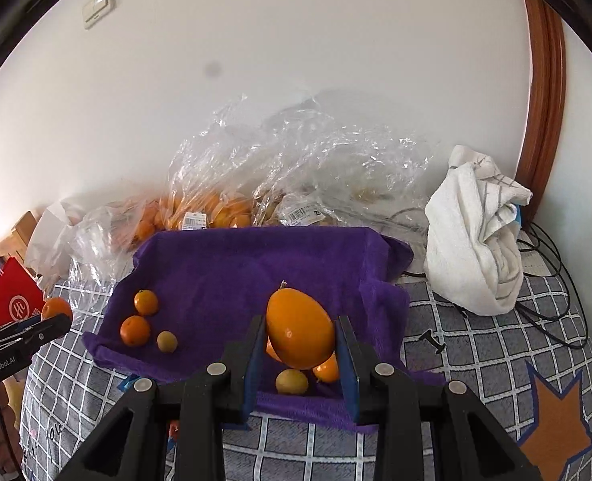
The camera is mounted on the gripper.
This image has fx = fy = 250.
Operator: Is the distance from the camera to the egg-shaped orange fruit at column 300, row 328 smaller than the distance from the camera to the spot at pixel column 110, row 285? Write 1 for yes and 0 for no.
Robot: 1
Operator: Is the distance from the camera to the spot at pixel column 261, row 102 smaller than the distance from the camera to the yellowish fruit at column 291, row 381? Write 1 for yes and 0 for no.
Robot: 0
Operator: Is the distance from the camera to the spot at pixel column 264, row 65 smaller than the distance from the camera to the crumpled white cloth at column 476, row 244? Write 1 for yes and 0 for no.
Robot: 0
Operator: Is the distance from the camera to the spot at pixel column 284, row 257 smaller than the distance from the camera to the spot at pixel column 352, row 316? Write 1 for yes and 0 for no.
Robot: 0
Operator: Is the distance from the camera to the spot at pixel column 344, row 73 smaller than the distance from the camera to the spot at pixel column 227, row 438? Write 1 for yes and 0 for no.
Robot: 0
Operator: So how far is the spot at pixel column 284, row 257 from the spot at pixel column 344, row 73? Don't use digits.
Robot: Twelve inches
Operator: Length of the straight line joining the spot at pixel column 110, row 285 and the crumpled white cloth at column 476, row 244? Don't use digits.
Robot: Twenty inches
